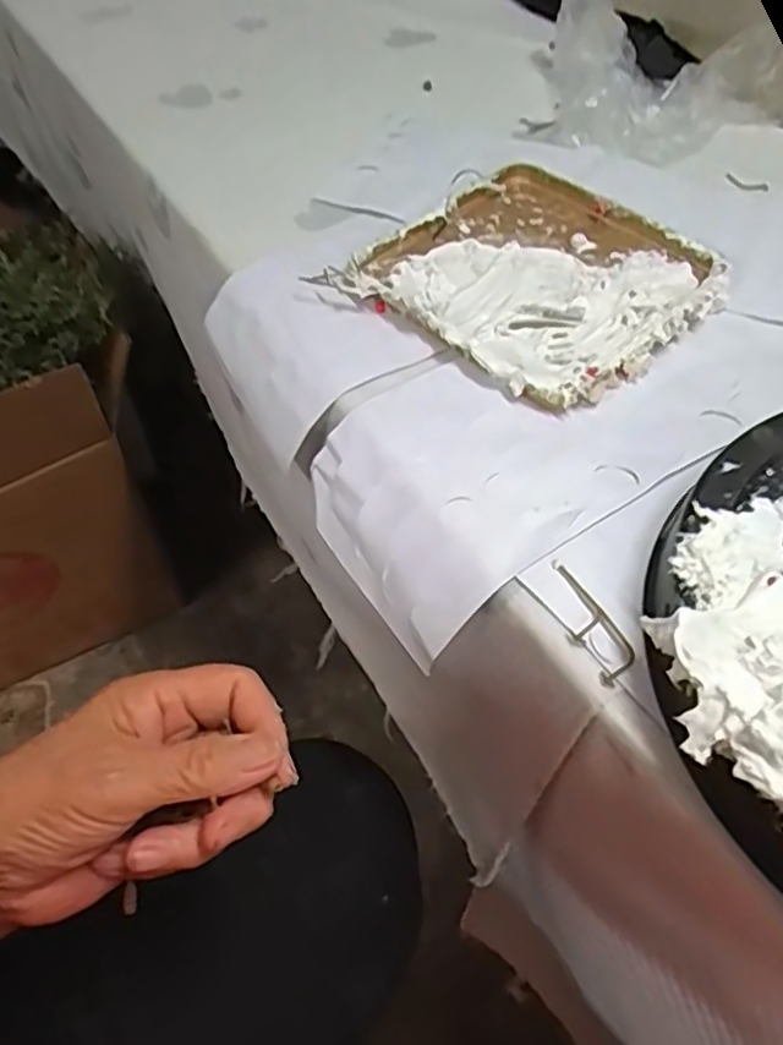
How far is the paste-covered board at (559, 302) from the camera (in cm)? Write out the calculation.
Edge pixels: (342, 287), (727, 273)
Actual size ~ 26.1 cm
Size in the image = sqrt((727 - 342)**2 + (287 - 273)**2) = 385 px
Focal length ~ 750 px
Depth = focal length * actual size / size in the image = 750 * 26.1 / 385 = 50.8 cm
